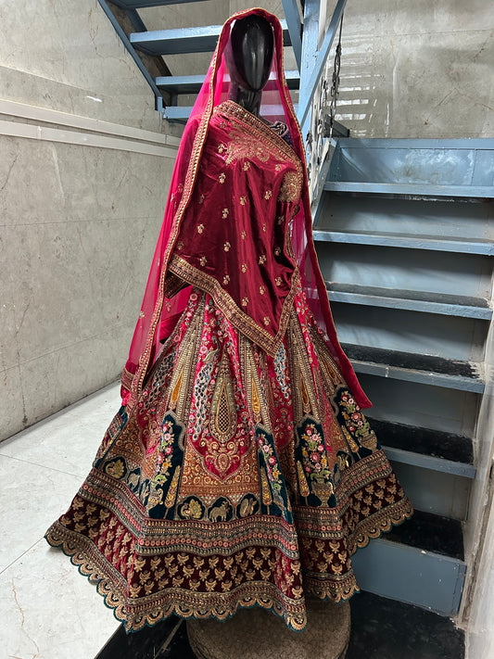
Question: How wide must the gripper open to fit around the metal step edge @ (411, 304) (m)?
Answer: Roughly 0.03 m.

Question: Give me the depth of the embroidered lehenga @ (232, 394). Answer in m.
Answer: Roughly 1.91 m.

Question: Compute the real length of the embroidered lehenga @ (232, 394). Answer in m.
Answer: Roughly 1.66 m.

